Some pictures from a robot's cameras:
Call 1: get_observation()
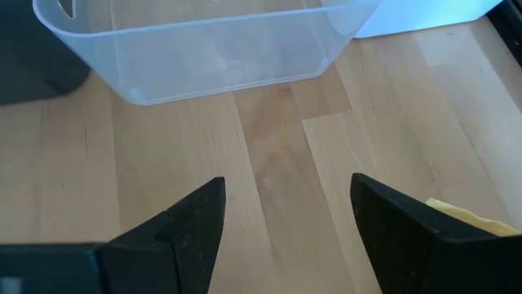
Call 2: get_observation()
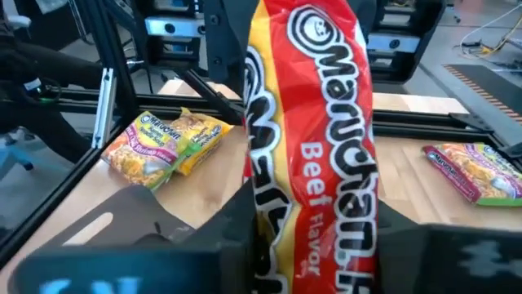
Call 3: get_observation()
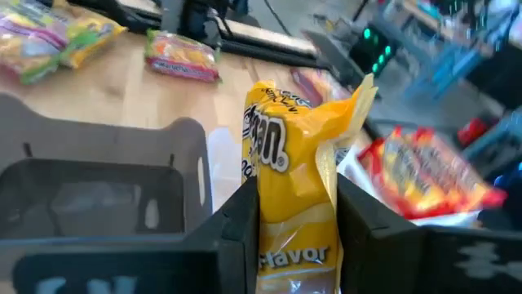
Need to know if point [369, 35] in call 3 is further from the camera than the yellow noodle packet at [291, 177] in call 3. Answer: yes
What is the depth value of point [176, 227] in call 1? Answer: roughly 6.6 centimetres
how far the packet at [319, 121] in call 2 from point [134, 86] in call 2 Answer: roughly 58.8 centimetres
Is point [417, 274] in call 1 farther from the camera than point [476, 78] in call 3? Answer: no
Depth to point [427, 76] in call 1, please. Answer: roughly 24.5 centimetres
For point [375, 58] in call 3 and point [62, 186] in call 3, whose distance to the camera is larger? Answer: point [375, 58] in call 3
